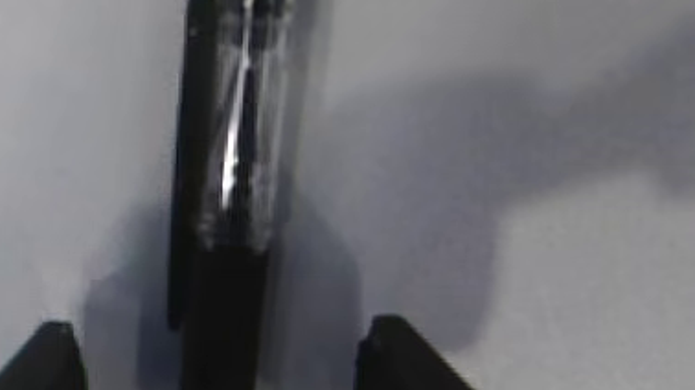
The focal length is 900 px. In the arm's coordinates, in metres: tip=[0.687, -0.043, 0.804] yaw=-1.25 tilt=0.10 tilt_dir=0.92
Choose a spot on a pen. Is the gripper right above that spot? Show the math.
Pen: at (228, 284)
Spot straight below the gripper: (213, 346)
Offset right in the picture: about 0.002 m
Offset up in the picture: about 0.012 m
Picture right, in the arm's axes = (cos(yaw), sin(yaw)) = (cos(-1.25), sin(-1.25)) = (0.315, -0.949)
Picture up, in the arm's axes = (-sin(yaw), cos(yaw)) = (0.949, 0.315)
Move = offset right * picture right + offset up * picture up = 0.002 * (0.315, -0.949) + 0.012 * (0.949, 0.315) = (0.012, 0.002) m
Goal = tip + move = (0.687, -0.043) + (0.012, 0.002) = (0.699, -0.041) m
Length of the move = sqrt(0.012^2 + 0.002^2) = 0.012 m
Lined up (within 0.02 m)? 0.012 < 0.02, so yes
